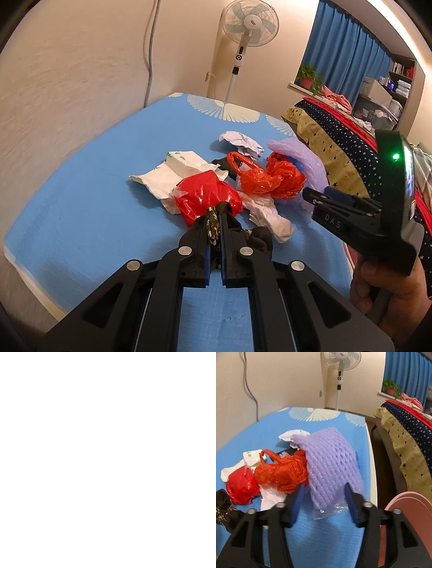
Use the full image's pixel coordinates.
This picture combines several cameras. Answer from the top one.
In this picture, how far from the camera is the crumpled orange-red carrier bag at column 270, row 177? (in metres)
0.21 m

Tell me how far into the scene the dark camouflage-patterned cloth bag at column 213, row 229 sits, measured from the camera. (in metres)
0.10 m

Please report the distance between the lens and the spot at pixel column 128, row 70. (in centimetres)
26 cm

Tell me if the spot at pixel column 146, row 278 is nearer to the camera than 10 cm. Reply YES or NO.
YES

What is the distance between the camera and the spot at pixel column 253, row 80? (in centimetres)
136 cm

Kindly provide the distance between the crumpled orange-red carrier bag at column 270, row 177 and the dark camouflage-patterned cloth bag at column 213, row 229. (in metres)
0.13 m

